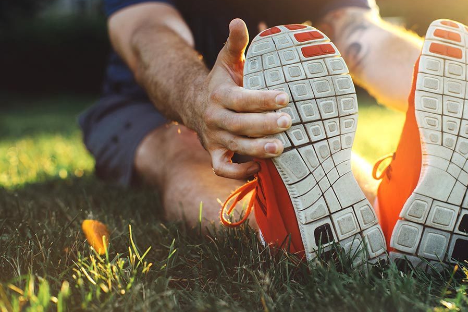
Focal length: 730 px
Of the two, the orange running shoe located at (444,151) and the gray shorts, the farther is the gray shorts.
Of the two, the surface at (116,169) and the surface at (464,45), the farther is the surface at (116,169).
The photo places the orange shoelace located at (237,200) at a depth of 90.0 cm.
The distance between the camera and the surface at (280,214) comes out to 85.2 cm.
